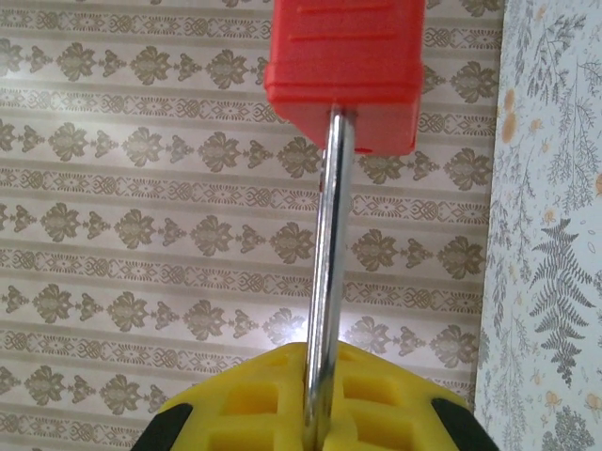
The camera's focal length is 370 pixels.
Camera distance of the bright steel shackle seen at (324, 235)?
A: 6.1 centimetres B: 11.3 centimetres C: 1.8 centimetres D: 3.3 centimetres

A

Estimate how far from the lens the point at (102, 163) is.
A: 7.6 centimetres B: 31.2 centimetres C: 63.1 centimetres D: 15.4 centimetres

C

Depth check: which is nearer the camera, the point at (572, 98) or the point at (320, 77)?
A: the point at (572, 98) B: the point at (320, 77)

B

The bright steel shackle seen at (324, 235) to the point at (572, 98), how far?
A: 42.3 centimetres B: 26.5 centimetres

A

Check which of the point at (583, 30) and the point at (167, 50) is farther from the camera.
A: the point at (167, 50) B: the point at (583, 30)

A

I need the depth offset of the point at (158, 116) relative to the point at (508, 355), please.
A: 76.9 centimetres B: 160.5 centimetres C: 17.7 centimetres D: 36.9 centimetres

C

